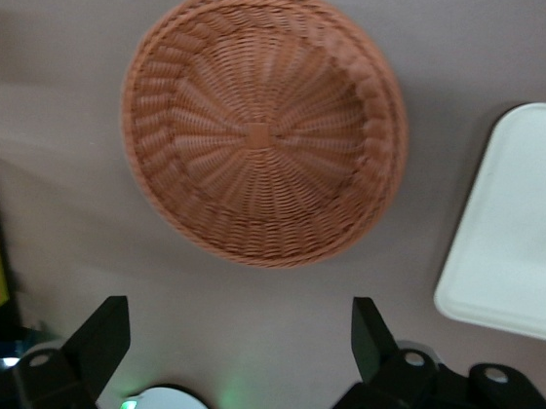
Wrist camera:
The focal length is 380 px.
Query: Would the gripper have to move left or right to meet the tray at (523,224)?
Result: Hmm, right.
Query: the move, not forward, that aims the claw at the basket at (264,126)?
Result: You'd go 0.6 cm to the right and 6.9 cm up.
Query: The tray at (523,224) is how far from the camera?
Result: Depth: 40.4 cm.
Query: tcp to the basket at (264,126) along the approach axis, how far
Result: 26.2 cm or so.
